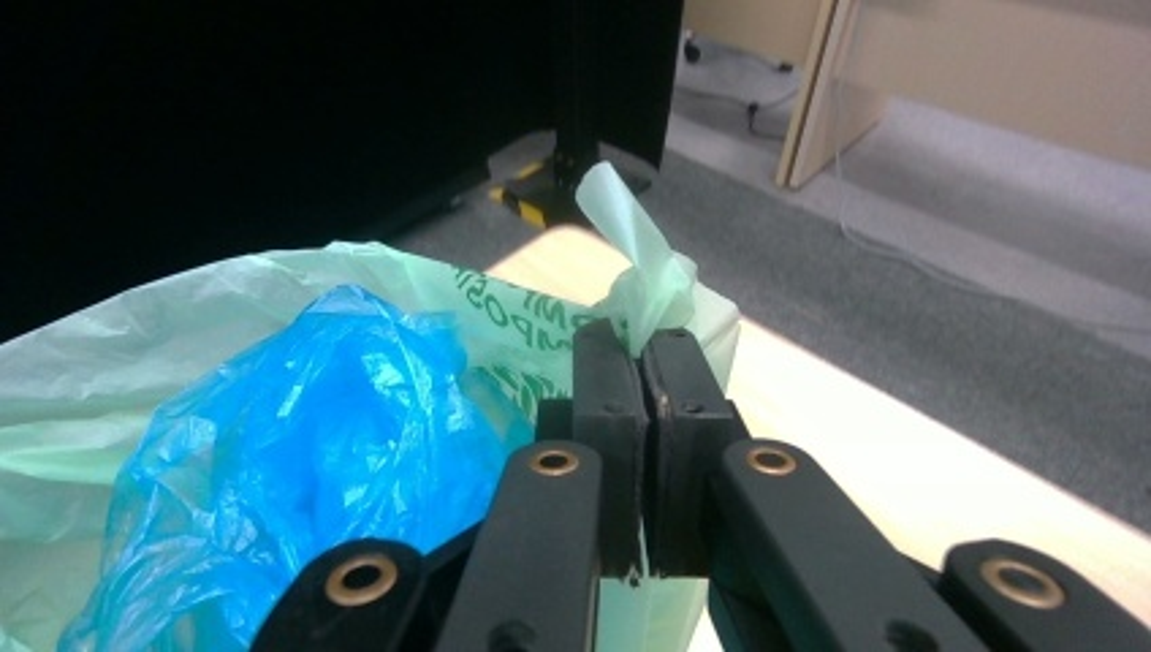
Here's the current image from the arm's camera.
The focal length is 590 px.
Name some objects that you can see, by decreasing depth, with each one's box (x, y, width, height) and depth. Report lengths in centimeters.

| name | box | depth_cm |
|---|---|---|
| wooden desk | [684, 0, 467, 187] | 114.5 |
| black monitor | [0, 0, 681, 340] | 91.8 |
| wooden desk | [489, 228, 662, 397] | 35.2 |

